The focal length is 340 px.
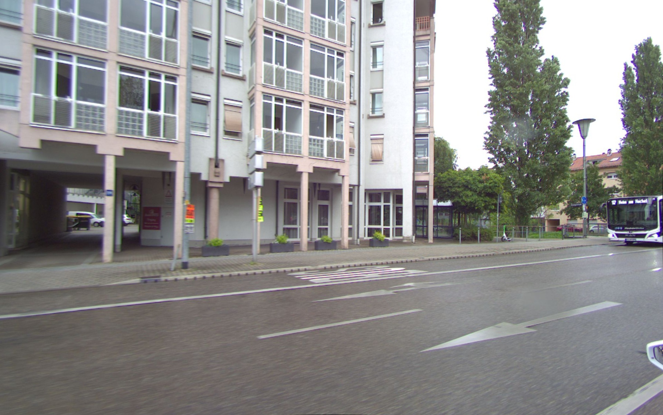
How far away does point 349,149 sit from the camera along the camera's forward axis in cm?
1854

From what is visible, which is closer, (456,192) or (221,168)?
(221,168)

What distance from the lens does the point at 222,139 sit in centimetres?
1493

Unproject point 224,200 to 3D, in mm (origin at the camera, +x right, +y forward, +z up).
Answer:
(-5515, 17115, 478)

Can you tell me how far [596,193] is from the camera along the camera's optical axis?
54.4m

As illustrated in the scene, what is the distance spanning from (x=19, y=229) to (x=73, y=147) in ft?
23.2

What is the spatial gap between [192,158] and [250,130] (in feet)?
8.74

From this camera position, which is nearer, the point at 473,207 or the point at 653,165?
the point at 473,207

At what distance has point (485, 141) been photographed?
33415 millimetres

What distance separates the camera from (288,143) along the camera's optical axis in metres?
15.4

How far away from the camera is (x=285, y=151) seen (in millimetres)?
15249

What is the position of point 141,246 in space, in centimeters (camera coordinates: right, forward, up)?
(-932, 1646, -167)

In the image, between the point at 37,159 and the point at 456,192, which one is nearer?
the point at 37,159

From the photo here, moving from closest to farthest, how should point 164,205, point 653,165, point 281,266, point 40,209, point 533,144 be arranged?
point 281,266 → point 164,205 → point 40,209 → point 533,144 → point 653,165

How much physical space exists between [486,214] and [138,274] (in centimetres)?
7024

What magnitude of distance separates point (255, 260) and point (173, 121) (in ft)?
19.5

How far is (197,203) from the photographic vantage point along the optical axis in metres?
16.5

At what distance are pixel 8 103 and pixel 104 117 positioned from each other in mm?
3465

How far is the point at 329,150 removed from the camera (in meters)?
16.3

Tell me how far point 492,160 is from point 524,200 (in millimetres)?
5027

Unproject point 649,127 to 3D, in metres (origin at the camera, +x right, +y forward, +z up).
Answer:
(44.77, 48.33, 11.29)

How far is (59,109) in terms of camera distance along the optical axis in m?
11.1

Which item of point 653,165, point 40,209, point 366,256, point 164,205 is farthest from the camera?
point 653,165
